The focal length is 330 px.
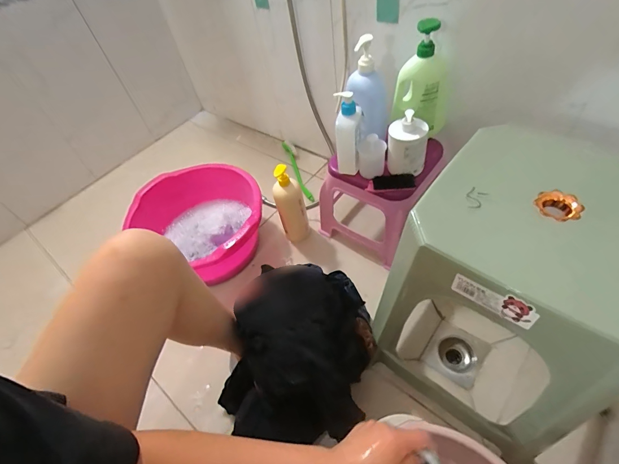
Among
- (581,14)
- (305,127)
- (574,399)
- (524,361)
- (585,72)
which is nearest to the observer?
(574,399)

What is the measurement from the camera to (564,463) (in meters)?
0.643

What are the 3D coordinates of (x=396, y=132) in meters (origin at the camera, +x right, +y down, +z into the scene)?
(0.190, -0.218, 0.717)

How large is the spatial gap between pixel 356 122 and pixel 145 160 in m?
1.070

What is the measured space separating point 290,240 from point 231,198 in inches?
9.82

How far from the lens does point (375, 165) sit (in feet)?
2.574

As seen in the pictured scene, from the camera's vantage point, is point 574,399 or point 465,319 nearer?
point 574,399

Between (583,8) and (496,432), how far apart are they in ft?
2.418

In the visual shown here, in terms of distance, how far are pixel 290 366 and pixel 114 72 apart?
1748 mm

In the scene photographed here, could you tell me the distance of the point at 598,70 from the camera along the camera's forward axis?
602mm

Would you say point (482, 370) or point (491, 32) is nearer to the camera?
point (491, 32)

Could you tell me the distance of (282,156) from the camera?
1.338 m

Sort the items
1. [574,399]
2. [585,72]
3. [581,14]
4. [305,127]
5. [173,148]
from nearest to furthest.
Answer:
[574,399], [581,14], [585,72], [173,148], [305,127]

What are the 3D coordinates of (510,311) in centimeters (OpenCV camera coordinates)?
(22.8, 9.0, 37.1)

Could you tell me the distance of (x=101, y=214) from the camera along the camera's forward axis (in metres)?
1.388

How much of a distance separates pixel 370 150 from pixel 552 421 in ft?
1.907

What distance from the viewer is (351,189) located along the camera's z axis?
848mm

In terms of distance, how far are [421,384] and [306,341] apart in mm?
254

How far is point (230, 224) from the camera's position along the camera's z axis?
107.8 centimetres

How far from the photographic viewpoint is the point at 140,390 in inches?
17.47

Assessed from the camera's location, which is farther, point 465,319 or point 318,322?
point 465,319

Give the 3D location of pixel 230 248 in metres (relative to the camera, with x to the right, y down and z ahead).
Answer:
(-0.199, 0.042, 0.823)

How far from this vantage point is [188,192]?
3.600 feet
